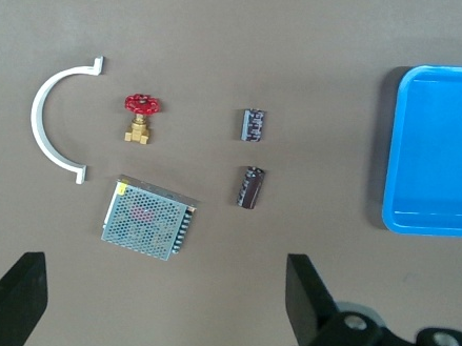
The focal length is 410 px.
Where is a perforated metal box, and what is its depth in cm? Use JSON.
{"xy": [147, 220], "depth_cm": 63.7}
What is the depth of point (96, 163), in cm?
65.7
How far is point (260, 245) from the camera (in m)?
0.678
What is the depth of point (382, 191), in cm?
66.1
